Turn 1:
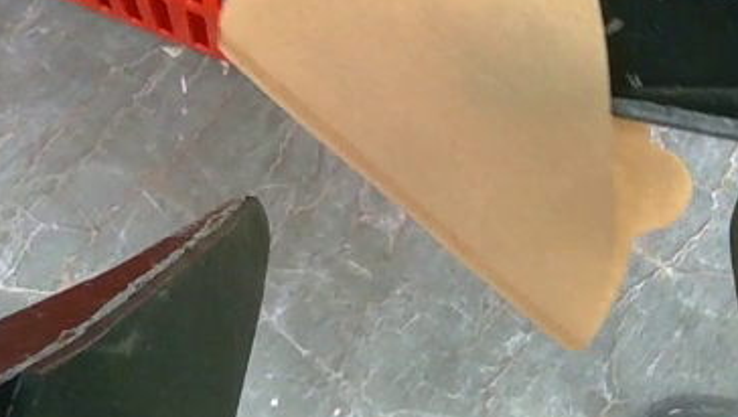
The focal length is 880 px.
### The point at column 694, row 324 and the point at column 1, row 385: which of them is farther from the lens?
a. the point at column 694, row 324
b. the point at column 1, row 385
a.

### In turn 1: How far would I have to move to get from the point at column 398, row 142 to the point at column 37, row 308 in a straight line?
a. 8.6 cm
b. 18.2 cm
a.

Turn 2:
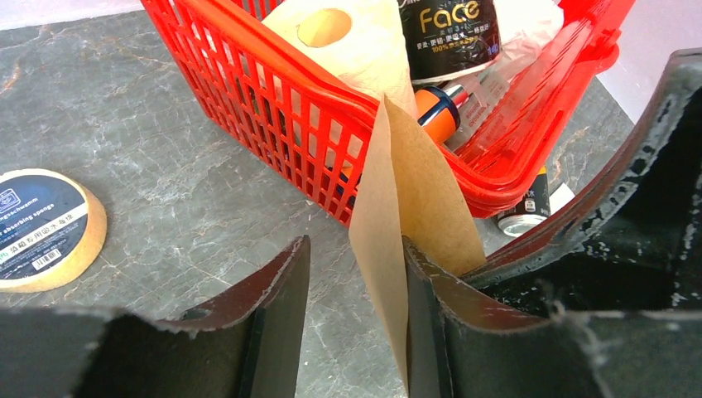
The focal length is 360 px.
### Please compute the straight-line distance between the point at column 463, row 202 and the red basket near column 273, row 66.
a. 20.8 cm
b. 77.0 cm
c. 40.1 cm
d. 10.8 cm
d.

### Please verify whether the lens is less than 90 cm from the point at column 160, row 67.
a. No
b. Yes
b.

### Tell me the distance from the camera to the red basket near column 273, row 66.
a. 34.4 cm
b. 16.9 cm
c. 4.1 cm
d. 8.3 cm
b.

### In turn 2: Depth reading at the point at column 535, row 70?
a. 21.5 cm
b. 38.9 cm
b.

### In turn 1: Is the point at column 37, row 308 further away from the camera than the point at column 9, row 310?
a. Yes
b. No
b.

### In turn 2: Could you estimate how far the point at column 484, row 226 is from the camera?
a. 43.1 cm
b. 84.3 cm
a.

